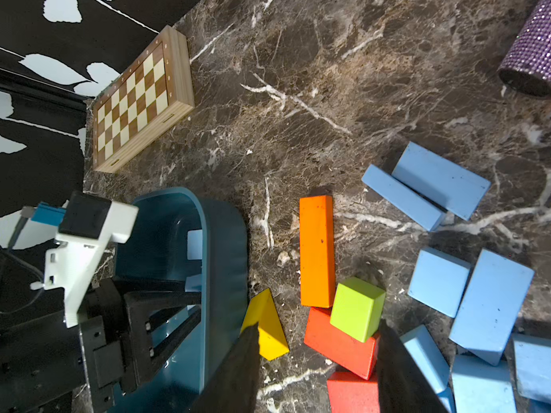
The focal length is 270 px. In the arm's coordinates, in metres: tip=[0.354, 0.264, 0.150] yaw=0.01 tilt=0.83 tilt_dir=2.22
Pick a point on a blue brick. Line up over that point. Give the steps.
Blue brick: at (427, 215)
Spot straight below the gripper: (414, 278)
Gap right in the image ≈ 0.017 m
Gap up in the image ≈ 0.043 m
Image right, in the arm's axes = (cos(yaw), sin(yaw)) = (cos(0.01), sin(0.01)) = (1.000, 0.010)
Image up, in the arm's axes = (-sin(yaw), cos(yaw)) = (-0.010, 1.000)
Move = gap right × image right + gap up × image up = 0.017 × (1.000, 0.010) + 0.043 × (-0.010, 1.000) = (0.017, 0.043) m
Goal = tip + move = (0.354, 0.264) + (0.017, 0.043) = (0.371, 0.307) m
Length of the move = √(0.017² + 0.043²) = 0.046 m
Lined up before moving (within 0.02 m)? 0.046 ≥ 0.02, so no
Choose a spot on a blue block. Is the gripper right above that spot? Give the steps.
Blue block: at (499, 283)
Spot straight below the gripper: (414, 278)
Gap right in the image ≈ 0.055 m
Gap up in the image ≈ 0.003 m
Image right, in the arm's axes = (cos(yaw), sin(yaw)) = (cos(0.01), sin(0.01)) = (1.000, 0.010)
Image up, in the arm's axes = (-sin(yaw), cos(yaw)) = (-0.010, 1.000)
Move = gap right × image right + gap up × image up = 0.055 × (1.000, 0.010) + 0.003 × (-0.010, 1.000) = (0.055, 0.004) m
Goal = tip + move = (0.354, 0.264) + (0.055, 0.004) = (0.409, 0.268) m
Length of the move = √(0.055² + 0.004²) = 0.055 m
Lined up (within 0.02 m)? 0.055 ≥ 0.02, so no
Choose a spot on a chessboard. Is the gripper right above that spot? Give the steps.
Chessboard: at (147, 100)
Spot straight below the gripper: (414, 278)
Gap right in the image ≈ -0.357 m
Gap up in the image ≈ 0.206 m
Image right, in the arm's axes = (cos(yaw), sin(yaw)) = (cos(0.01), sin(0.01)) = (1.000, 0.010)
Image up, in the arm's axes = (-sin(yaw), cos(yaw)) = (-0.010, 1.000)
Move = gap right × image right + gap up × image up = -0.357 × (1.000, 0.010) + 0.206 × (-0.010, 1.000) = (-0.359, 0.202) m
Goal = tip + move = (0.354, 0.264) + (-0.359, 0.202) = (-0.005, 0.466) m
Length of the move = √((-0.359)² + 0.202²) = 0.412 m
Lined up (within 0.02 m)? 0.412 ≥ 0.02, so no
